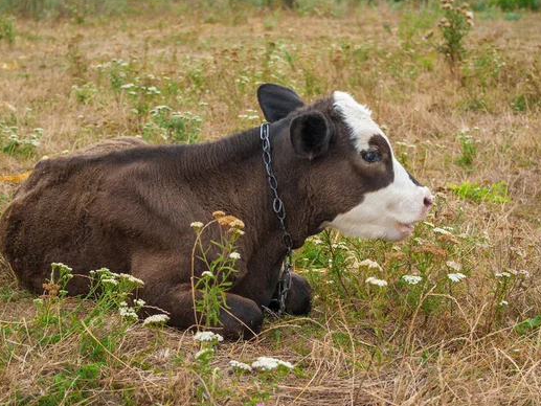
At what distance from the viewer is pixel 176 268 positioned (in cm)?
480

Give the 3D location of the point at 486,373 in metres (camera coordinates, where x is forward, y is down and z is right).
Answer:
(4.34, 0.95, 1.20)

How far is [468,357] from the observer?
14.3 feet

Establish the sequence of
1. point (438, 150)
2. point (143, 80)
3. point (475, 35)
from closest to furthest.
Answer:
point (438, 150) → point (143, 80) → point (475, 35)

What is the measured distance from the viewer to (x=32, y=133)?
29.5 ft

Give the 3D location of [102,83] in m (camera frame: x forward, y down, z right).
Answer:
(11.49, -1.77, -2.48)

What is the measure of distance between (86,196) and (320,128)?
1.64 metres

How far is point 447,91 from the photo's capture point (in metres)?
10.8

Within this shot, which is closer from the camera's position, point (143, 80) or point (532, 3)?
point (143, 80)

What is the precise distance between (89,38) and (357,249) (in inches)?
496

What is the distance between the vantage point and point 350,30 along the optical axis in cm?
1828

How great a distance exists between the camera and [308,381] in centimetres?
420

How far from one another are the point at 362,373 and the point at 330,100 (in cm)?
183

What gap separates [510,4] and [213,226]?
2482 cm

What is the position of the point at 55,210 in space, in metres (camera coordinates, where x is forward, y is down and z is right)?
(5.28, 0.05, -1.45)

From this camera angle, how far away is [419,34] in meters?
13.9

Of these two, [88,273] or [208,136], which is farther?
[208,136]

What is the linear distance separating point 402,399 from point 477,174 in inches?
187

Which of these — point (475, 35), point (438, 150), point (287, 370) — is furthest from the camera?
point (475, 35)

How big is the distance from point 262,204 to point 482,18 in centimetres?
1890

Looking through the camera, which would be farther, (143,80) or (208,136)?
(143,80)

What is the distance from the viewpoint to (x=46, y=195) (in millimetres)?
5365

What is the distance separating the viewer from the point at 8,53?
14.6 metres
